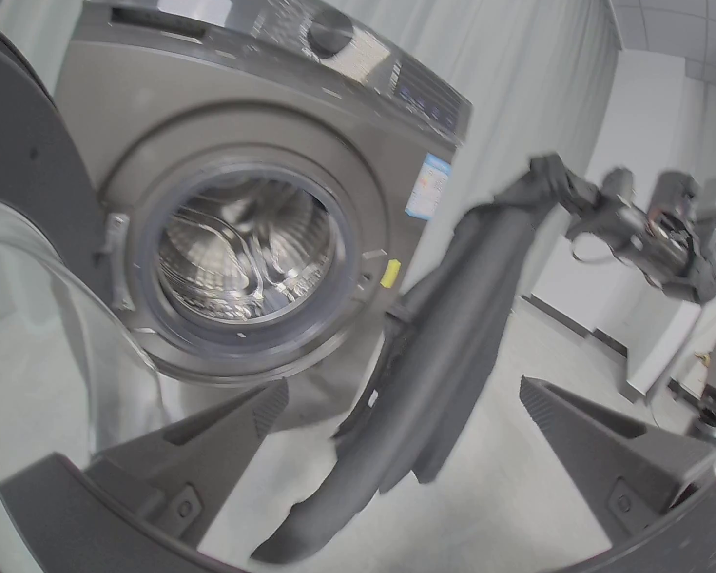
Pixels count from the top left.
Q1. Going by depth from the camera, is pixel column 265, row 144 the nearer one relative to pixel column 502, row 410? Write 1 for yes and 0 for no.
A1. 1

Q2. What's the depth to pixel column 295, row 307? (Unit: inches) Tell me briefly.
A2. Somewhere near 20.1in.

Q3. How far away from the viewer does pixel column 579, row 124 sit? (Unit: inches) Tell me briefly.
A3. Close to 45.7in.

Q4. So how far away from us is pixel column 302, row 347 in this picture? (Unit: inches) Answer in a sentence.
A4. It's about 19.0in away.

Q5. Camera distance of pixel column 258, row 254? (Unit: inches) Answer in a sentence.
A5. The depth is 25.6in.

Q6. Depth reading at pixel column 570, row 348? (Unit: inches) Answer in a sentence.
A6. It's roughly 58.7in from the lens.

